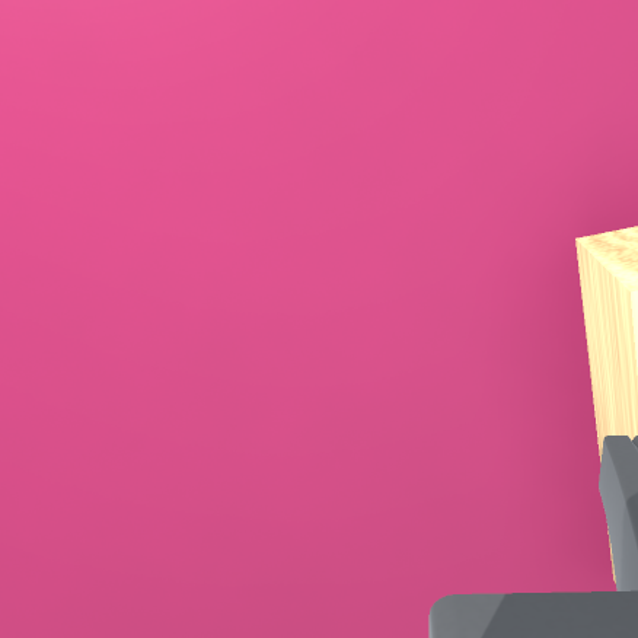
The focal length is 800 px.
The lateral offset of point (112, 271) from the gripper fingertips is 124 mm left.
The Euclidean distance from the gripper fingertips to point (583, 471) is 154 mm.
